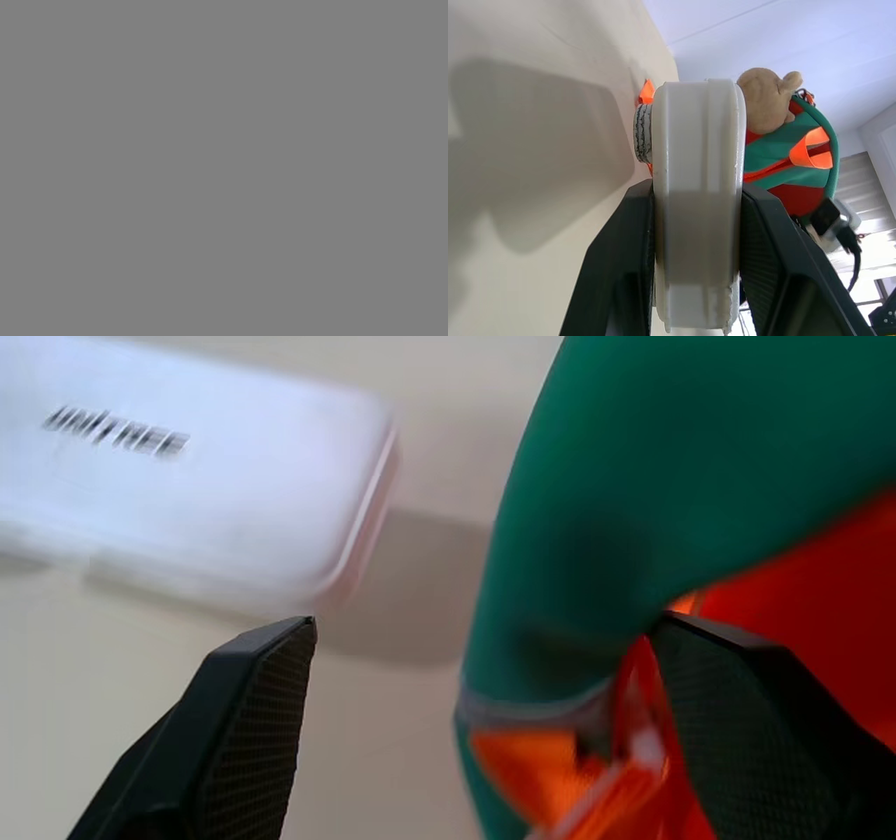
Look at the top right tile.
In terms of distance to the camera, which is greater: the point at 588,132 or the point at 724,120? point at 588,132
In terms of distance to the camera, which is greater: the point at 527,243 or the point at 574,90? point at 574,90
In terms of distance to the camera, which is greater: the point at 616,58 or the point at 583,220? point at 616,58
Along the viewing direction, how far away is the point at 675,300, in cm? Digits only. 8.9
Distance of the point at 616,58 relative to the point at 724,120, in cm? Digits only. 21.5
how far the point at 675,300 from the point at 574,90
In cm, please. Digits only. 14.2
